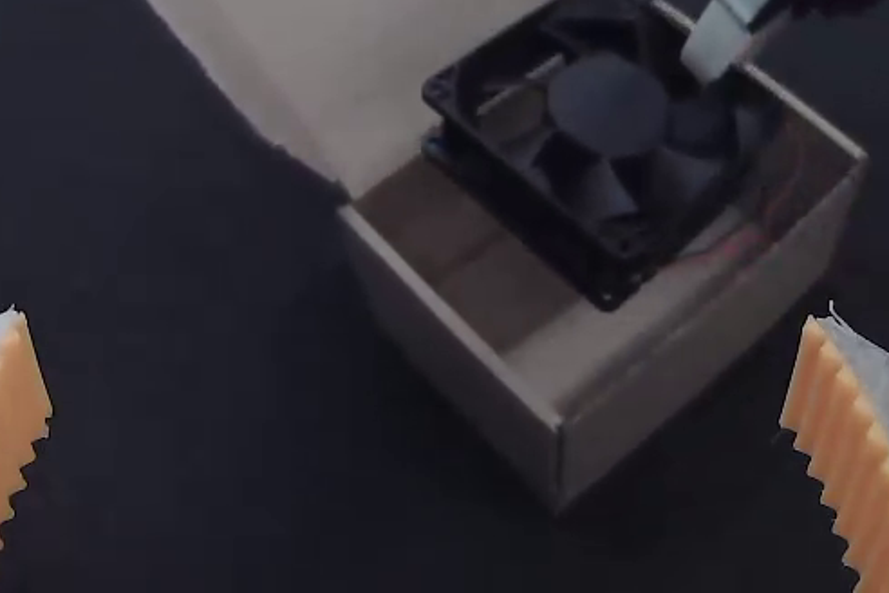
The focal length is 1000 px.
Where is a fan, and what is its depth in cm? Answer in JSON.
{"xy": [580, 127], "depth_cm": 34.3}
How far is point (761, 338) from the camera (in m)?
0.419
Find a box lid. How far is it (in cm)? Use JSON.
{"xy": [318, 15], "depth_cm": 40.2}
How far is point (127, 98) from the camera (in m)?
0.562
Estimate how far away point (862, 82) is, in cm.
50.3
